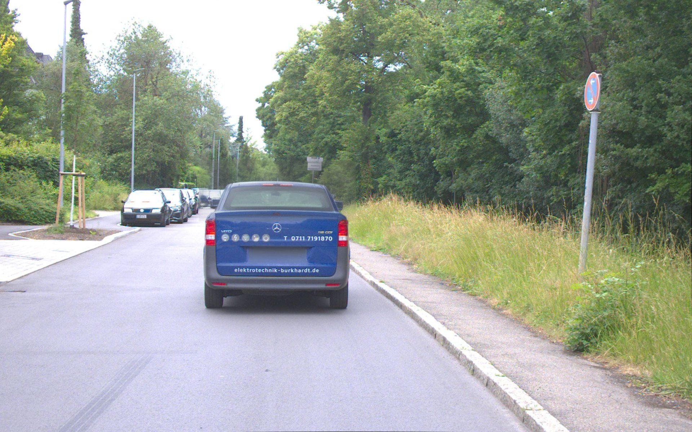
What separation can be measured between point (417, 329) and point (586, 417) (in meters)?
6.31

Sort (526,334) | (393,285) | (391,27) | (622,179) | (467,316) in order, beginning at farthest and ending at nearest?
(391,27), (622,179), (393,285), (467,316), (526,334)

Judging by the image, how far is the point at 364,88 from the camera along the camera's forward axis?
6681 centimetres

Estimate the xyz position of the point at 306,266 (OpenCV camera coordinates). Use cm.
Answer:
(-45, 66, 1483)

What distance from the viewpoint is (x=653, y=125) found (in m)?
27.3

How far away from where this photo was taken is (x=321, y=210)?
14.7m

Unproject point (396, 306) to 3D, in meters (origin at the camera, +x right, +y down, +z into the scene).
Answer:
(0.77, 1.38, 17.95)

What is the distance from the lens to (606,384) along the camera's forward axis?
10.5 m

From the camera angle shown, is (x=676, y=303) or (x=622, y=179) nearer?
(x=676, y=303)

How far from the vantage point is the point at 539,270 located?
15.6 meters

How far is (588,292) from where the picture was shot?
42.9 feet

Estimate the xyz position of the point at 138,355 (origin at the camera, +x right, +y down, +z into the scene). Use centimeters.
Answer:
(-212, 147, 1272)

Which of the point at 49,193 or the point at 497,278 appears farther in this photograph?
the point at 49,193

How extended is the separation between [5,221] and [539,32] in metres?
18.6

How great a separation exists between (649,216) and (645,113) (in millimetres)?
6858

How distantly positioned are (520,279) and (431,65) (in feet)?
162

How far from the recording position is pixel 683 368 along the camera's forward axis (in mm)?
9016

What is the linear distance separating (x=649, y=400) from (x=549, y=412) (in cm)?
110

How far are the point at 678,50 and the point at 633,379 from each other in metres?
19.0

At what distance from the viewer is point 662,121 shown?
27.5 m

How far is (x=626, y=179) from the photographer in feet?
100

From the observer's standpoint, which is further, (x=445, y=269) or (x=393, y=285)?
(x=445, y=269)

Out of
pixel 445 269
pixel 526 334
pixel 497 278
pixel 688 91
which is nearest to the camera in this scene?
pixel 526 334
